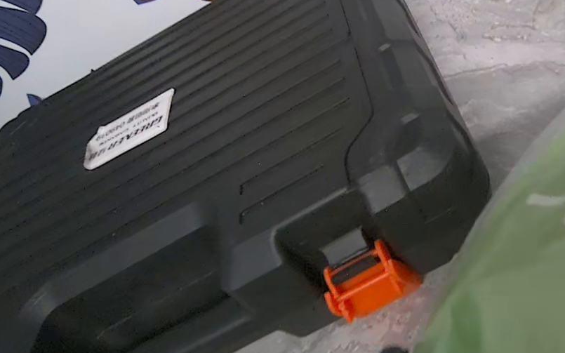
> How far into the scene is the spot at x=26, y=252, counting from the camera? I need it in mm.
335 millimetres.
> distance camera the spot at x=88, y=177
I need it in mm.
349 millimetres.
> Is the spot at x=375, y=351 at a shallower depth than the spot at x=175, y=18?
Yes.
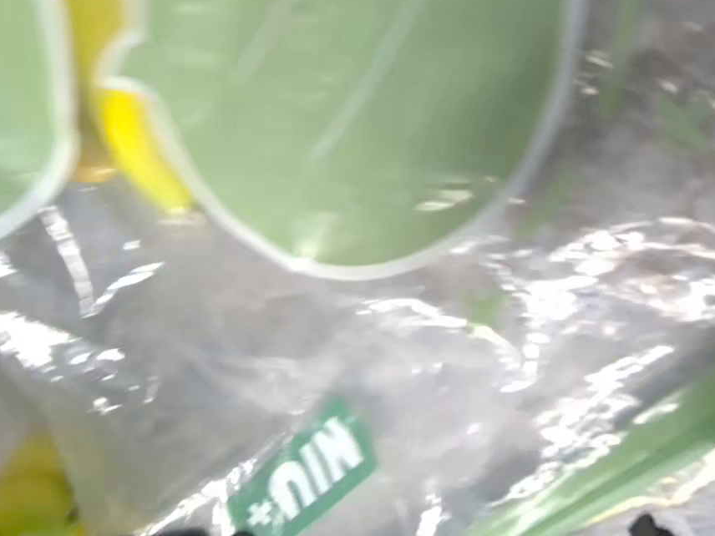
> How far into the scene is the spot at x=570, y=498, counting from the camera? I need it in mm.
143 millimetres.
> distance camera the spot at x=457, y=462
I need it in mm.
166 millimetres.
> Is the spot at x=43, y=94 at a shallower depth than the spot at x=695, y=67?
No.
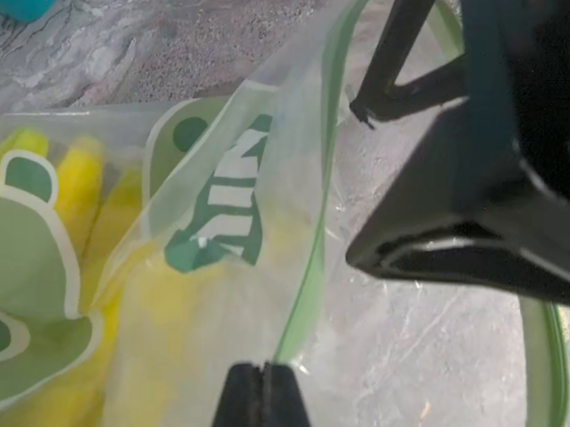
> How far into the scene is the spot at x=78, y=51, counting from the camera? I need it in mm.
314 millimetres.
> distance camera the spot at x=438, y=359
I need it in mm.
287 millimetres.
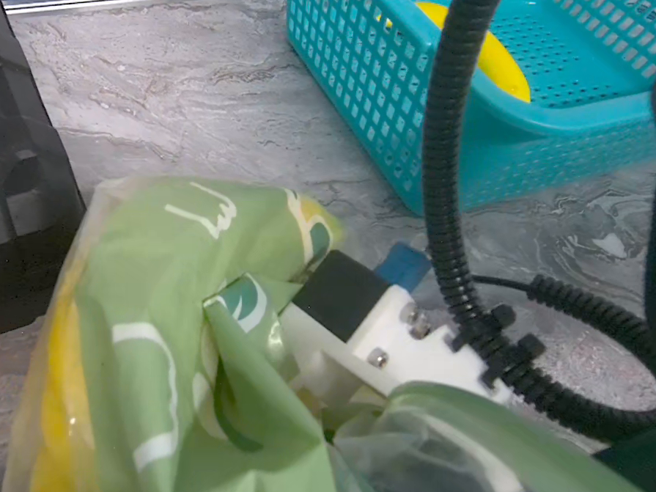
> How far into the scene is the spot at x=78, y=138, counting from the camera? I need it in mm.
285 millimetres.
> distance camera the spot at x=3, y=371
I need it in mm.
192 millimetres.
